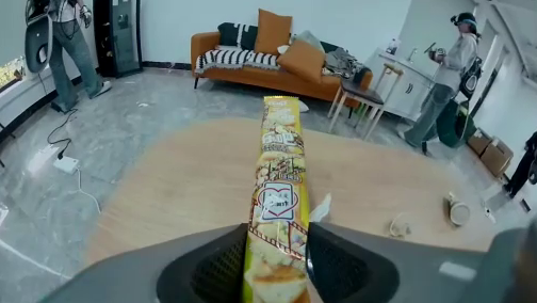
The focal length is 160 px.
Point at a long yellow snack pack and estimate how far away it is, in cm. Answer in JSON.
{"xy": [280, 237], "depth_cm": 7.8}
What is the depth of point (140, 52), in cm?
153.9
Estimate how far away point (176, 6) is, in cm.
138.1
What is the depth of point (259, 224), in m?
0.086
